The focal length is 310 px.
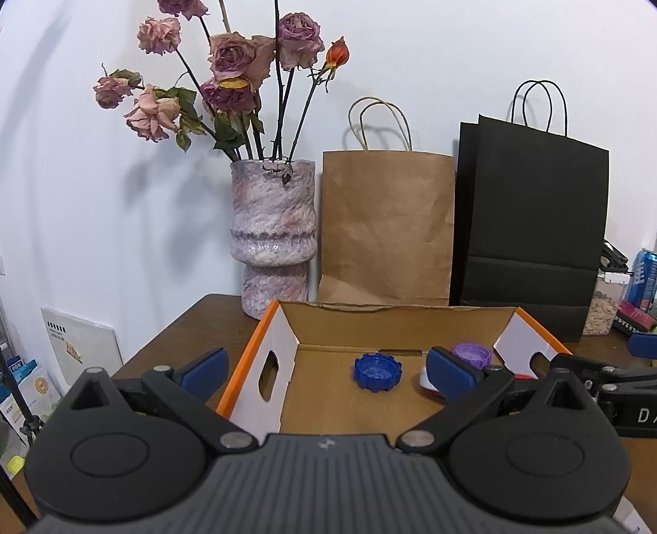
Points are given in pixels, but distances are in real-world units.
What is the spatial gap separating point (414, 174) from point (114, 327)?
31.75 inches

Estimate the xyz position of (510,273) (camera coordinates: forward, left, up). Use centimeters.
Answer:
(39.6, -26.3, -0.8)

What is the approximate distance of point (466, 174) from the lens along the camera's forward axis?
0.41 m

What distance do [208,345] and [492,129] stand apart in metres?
0.49

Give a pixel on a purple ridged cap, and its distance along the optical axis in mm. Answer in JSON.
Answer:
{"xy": [472, 353], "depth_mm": 348}

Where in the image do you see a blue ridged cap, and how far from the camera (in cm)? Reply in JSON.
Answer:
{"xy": [377, 372], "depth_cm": 32.1}

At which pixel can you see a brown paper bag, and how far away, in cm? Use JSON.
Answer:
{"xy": [386, 228], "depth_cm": 45.1}

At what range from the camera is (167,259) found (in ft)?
1.96

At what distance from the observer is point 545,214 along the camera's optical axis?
36.7 centimetres

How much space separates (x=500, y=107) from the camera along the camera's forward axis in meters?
0.43

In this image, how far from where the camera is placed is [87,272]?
64.7 cm

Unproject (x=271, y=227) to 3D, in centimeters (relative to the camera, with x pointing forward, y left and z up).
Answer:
(41.0, 7.6, 5.4)

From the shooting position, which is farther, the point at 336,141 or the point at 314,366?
the point at 336,141

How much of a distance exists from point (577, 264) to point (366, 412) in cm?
39.2

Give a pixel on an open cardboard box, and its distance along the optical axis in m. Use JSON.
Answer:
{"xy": [396, 318], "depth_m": 0.380}

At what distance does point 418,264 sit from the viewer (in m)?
0.45

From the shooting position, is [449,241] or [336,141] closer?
[449,241]

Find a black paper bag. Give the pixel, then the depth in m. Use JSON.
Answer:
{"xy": [532, 220], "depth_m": 0.374}

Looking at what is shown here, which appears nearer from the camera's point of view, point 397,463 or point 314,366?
point 397,463

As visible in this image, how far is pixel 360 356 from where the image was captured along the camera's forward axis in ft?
1.25

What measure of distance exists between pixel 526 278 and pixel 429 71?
370 millimetres

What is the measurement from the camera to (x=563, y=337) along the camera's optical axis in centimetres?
40.0
